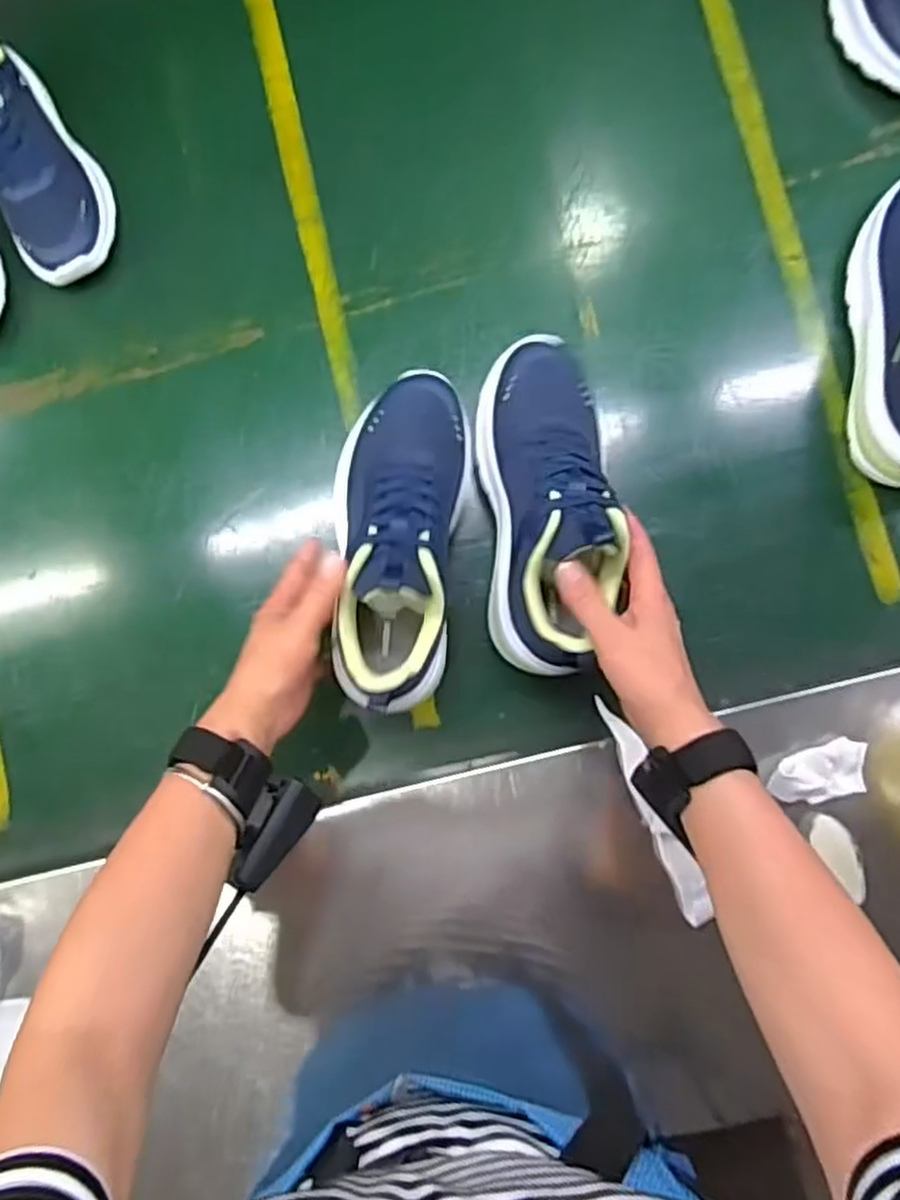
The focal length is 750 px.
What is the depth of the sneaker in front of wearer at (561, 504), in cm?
50.2
